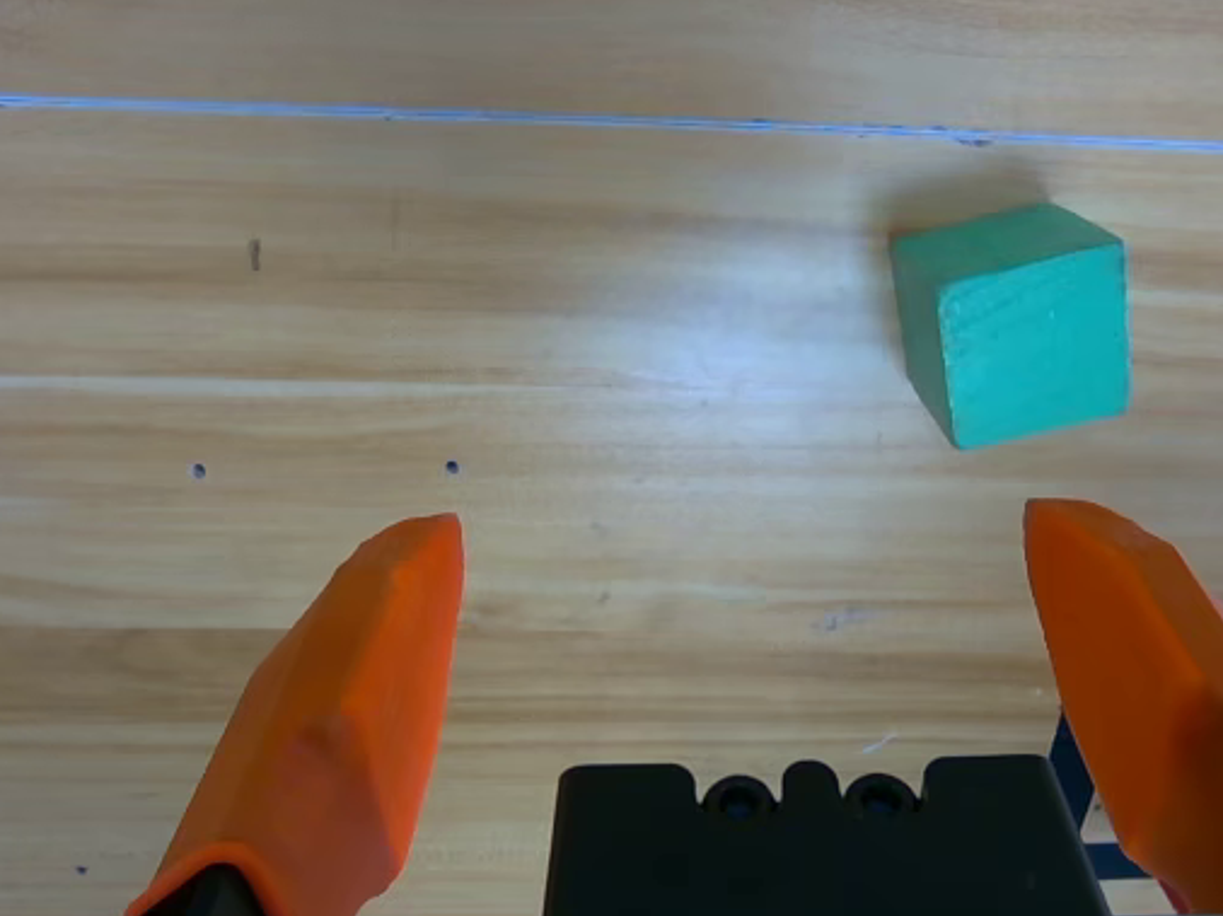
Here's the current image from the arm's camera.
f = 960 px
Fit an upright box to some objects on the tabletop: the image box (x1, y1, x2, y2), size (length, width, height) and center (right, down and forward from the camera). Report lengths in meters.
1. green cube: [892, 205, 1131, 450]; [0.043, 0.041, 0.041]; [0.090, -0.033, 0.217] m

